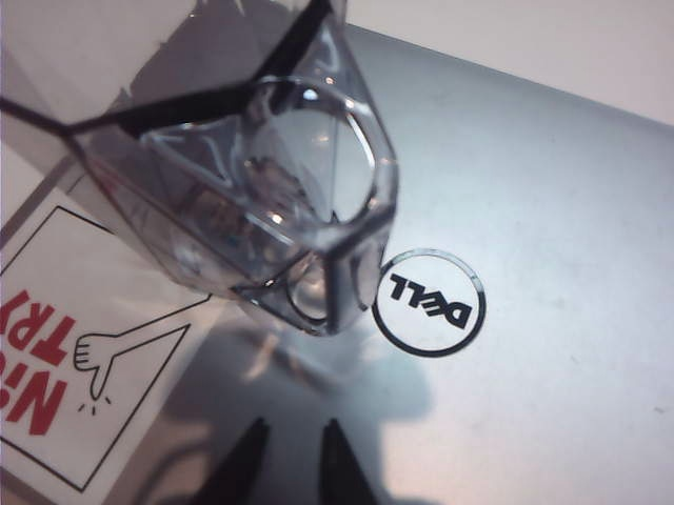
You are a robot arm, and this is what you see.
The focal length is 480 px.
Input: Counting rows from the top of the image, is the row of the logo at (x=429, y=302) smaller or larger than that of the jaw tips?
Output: The row number is smaller for the logo at (x=429, y=302).
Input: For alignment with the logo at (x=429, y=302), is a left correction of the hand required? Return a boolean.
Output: False
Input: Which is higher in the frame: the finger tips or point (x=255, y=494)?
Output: The finger tips are higher in the frame.
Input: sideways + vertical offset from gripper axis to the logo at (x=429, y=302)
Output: It's 3.8 centimetres right and 2.3 centimetres down.
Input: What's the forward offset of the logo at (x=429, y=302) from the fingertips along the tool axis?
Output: 7.4 centimetres from the fingertips.
